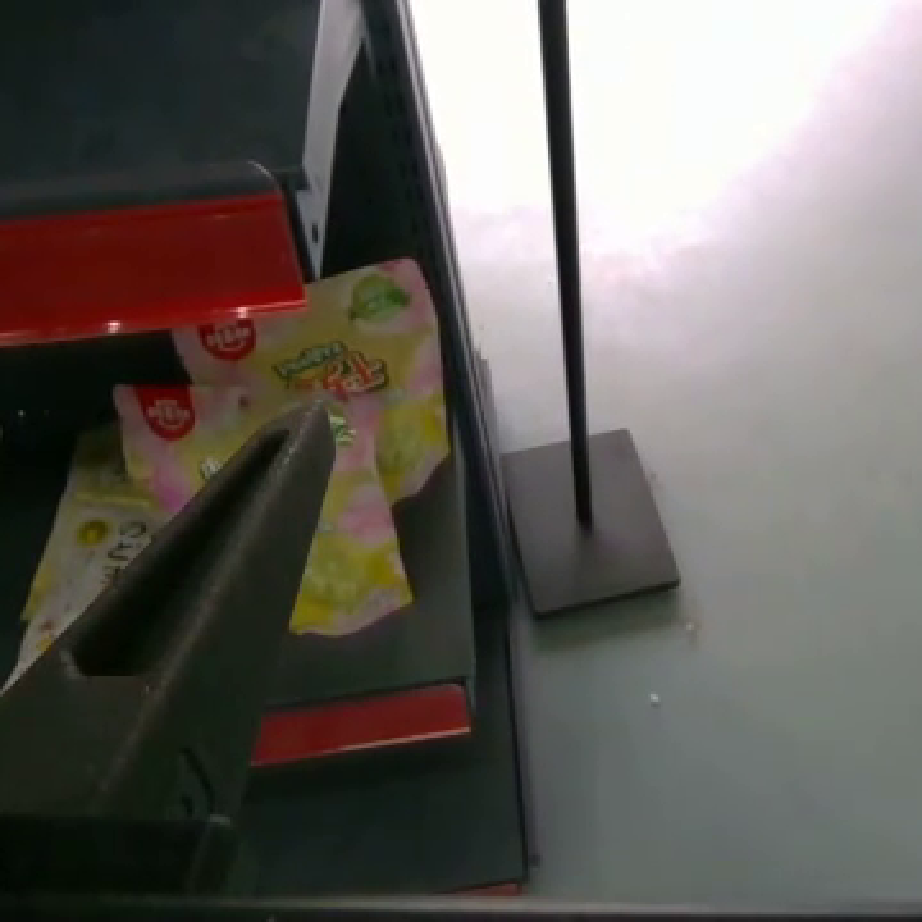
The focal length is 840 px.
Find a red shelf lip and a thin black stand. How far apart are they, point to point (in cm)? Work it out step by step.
Red shelf lip: pixel (175, 265), depth ≈ 26.7 cm
Thin black stand: pixel (598, 559), depth ≈ 114.1 cm
Gap in the image plane ≈ 24.5 cm
Depth gap = 114.1 − 26.7 = 87.4 cm
Total distance = √(gap in the image plane² + depth gap²) = √(24.5² + 87.4²) = 90.8 cm
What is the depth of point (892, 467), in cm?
123.0
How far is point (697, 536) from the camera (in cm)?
117.4
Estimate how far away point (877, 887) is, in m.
0.93
